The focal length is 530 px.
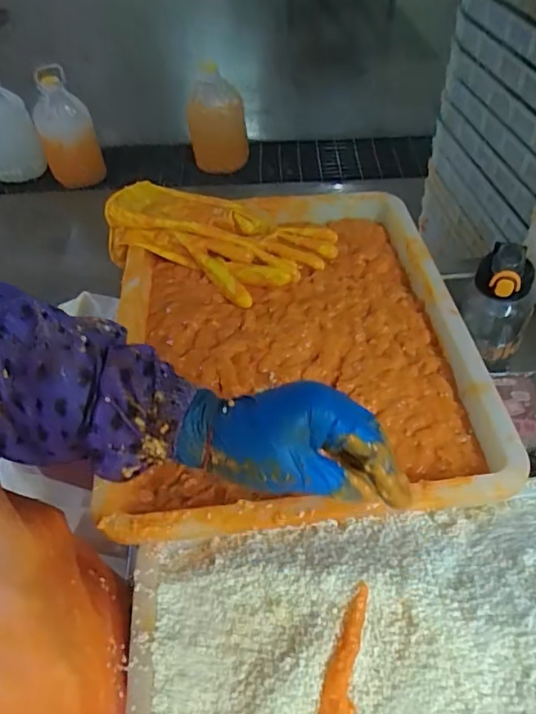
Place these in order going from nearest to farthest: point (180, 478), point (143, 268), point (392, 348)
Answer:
point (180, 478), point (392, 348), point (143, 268)

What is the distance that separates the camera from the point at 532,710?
31.5 cm

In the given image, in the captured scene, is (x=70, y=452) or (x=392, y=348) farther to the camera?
(x=392, y=348)

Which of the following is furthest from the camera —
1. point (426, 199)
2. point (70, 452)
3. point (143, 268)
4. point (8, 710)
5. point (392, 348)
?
point (426, 199)

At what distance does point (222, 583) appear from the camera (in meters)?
0.421

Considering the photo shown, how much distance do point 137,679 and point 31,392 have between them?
226mm

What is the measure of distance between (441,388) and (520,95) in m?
1.334

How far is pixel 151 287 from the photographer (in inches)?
30.82

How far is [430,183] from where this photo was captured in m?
2.062

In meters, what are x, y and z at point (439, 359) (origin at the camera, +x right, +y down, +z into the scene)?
(0.203, 0.003, 0.616)

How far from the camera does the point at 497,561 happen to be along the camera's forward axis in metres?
0.400

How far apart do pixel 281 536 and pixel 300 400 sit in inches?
6.29

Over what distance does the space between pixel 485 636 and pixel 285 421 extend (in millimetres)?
200

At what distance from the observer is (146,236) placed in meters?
0.826

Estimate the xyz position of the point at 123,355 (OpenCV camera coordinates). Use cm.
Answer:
(-9.9, -0.1, 37.0)

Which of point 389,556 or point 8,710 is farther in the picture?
point 389,556

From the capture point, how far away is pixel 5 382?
37.4cm

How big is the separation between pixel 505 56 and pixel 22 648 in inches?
66.53

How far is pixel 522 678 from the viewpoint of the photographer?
32.5 cm

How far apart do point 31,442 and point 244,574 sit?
0.626ft

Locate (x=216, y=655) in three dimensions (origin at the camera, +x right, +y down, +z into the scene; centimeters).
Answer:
(-4.0, 23.1, 40.1)

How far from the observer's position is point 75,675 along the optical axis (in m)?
0.284

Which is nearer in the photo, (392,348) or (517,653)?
(517,653)
